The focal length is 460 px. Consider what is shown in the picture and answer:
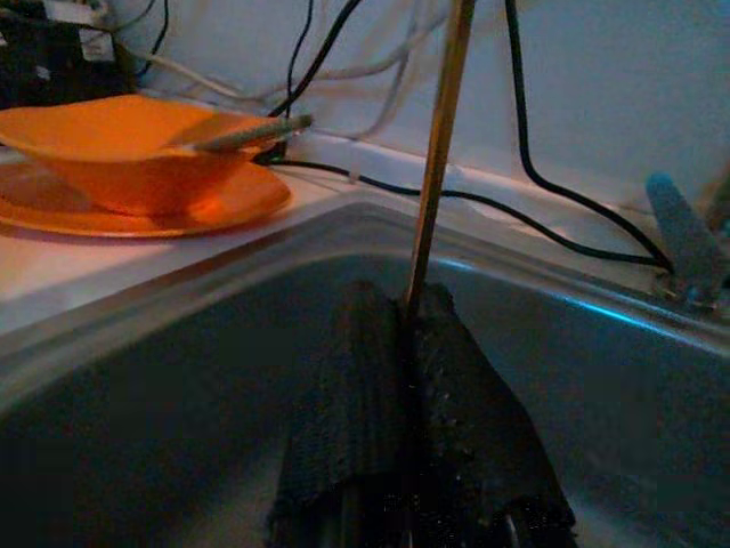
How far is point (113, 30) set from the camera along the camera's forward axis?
0.59 meters

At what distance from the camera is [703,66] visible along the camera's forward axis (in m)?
0.29

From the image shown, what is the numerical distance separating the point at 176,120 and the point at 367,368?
402mm

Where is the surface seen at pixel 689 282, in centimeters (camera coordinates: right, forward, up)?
(20.1, 28.0, -0.8)

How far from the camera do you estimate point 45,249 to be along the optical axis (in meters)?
0.28

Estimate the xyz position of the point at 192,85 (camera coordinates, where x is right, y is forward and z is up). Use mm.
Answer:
(-203, 547, 220)

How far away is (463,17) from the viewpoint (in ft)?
0.21

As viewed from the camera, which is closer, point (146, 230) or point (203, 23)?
point (146, 230)

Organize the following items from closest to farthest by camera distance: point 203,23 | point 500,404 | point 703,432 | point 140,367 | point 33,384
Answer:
point 500,404 → point 33,384 → point 140,367 → point 703,432 → point 203,23

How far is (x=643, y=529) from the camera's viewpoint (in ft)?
1.01

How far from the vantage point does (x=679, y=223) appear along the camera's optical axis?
0.27 metres

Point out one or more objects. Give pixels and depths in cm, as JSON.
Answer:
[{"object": "spoon", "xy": [439, 150], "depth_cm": 6.8}]

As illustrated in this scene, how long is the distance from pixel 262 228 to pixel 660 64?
29.5 cm

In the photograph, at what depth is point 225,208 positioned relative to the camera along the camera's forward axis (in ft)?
1.15

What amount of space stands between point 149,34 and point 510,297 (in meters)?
0.54

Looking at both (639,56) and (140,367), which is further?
(639,56)

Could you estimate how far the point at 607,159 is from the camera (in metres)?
0.34

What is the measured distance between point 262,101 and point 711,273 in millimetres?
420
